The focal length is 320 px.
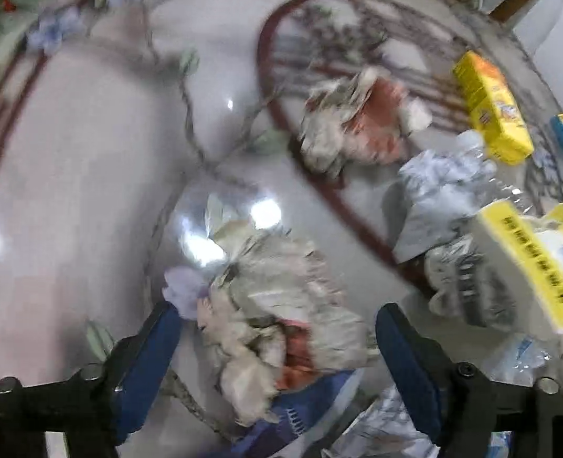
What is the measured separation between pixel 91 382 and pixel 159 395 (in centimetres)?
7.4

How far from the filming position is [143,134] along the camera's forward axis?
175mm

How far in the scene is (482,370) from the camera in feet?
0.579

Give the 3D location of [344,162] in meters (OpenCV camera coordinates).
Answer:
(0.041, -0.043, 0.204)

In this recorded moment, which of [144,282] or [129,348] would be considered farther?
[144,282]

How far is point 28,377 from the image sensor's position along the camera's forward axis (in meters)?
0.110

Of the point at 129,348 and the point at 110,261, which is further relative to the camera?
the point at 110,261

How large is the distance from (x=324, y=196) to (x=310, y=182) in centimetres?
1.2

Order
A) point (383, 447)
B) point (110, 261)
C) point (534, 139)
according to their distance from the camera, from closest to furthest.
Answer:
point (383, 447)
point (110, 261)
point (534, 139)

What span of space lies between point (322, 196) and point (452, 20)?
458 mm

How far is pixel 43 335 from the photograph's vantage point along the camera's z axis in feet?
0.398

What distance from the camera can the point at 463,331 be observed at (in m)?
0.183

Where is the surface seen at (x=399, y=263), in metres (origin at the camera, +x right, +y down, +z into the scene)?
(0.072, 0.021, 0.188)

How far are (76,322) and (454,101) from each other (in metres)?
0.361

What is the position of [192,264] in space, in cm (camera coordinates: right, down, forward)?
(-4.4, 1.8, 15.6)

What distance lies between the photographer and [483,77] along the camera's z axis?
25.8 cm

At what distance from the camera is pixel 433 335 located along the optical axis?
17.6cm

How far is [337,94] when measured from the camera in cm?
17.6

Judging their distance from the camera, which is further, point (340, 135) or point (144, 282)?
point (340, 135)

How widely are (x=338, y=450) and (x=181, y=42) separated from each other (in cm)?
28.2

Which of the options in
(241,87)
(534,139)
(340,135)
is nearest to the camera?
(340,135)

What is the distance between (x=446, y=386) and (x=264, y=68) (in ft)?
0.752

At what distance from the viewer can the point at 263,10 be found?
0.254 meters
